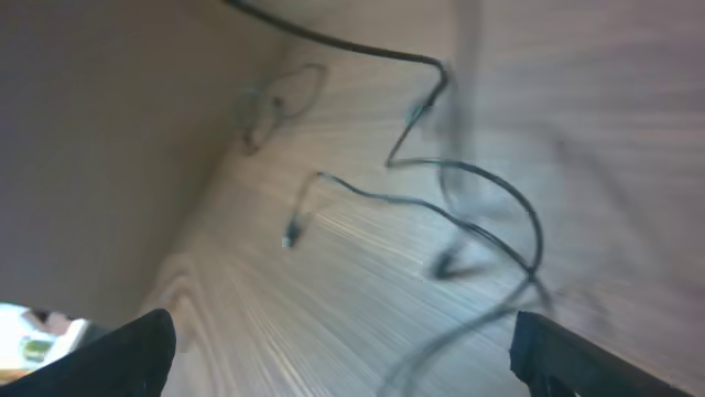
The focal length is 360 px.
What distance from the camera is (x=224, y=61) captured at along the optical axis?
75.9 cm

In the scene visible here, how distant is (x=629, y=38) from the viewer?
24.4 centimetres

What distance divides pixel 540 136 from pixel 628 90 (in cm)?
5.7

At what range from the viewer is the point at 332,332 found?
0.326 m

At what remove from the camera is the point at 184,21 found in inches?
27.89

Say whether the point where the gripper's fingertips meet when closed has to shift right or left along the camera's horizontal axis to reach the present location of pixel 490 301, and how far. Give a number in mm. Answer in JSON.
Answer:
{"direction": "right", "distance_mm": 94}

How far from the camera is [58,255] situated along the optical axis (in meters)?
0.677

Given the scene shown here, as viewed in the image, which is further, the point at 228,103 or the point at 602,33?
the point at 228,103

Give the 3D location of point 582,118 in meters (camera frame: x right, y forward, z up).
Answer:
(0.160, 0.243, 0.054)

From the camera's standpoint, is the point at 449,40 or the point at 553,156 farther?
the point at 449,40

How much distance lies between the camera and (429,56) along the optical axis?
403mm

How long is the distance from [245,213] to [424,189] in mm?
351

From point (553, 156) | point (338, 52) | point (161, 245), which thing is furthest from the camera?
point (161, 245)

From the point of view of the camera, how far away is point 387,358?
27.3 cm

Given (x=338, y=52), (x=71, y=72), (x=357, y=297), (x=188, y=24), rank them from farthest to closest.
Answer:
(x=188, y=24), (x=71, y=72), (x=338, y=52), (x=357, y=297)

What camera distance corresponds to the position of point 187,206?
2.569 ft

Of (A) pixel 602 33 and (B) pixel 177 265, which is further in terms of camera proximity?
(B) pixel 177 265

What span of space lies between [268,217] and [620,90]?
1.378 ft

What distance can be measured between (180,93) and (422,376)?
712 mm

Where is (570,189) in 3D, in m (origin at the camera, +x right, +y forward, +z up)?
(0.143, 0.229, 0.006)

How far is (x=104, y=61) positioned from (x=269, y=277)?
1.781 ft

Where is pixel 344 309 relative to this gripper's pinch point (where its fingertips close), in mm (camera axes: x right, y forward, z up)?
(-4, 232, -67)

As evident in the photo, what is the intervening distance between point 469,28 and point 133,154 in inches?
25.88

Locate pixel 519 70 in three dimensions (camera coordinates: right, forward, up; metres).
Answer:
(0.144, 0.301, 0.108)

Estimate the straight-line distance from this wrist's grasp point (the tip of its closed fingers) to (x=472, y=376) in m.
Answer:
0.169

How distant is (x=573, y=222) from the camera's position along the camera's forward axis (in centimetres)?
21.9

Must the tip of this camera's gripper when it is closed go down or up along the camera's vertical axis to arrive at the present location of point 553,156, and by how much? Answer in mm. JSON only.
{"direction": "up", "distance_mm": 64}
